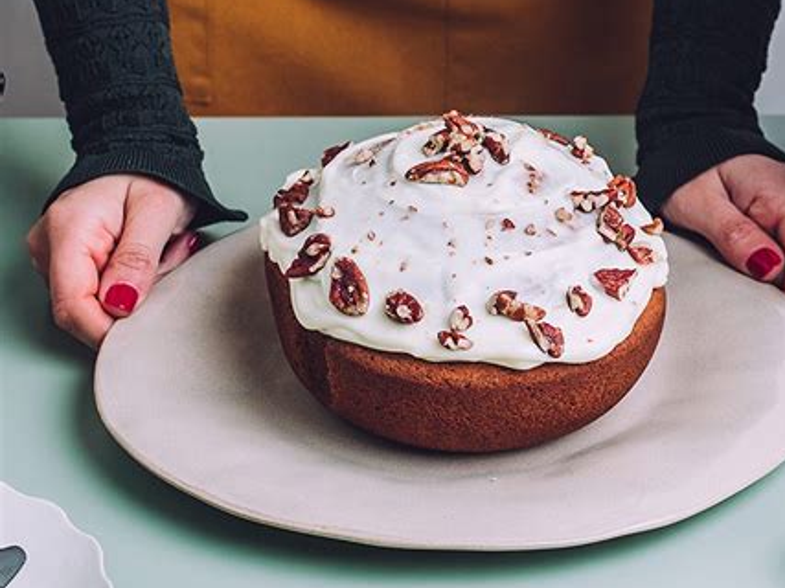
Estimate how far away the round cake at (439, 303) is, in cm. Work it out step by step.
Opposite edges: (263, 265), (669, 265)
Actual size ≈ 23.6 cm
Size in the image = 669 − 263 = 406 px
Focal length ≈ 1550 px
Depth = focal length × actual size ÷ size in the image = 1550 × 23.6 ÷ 406 = 90.1 cm
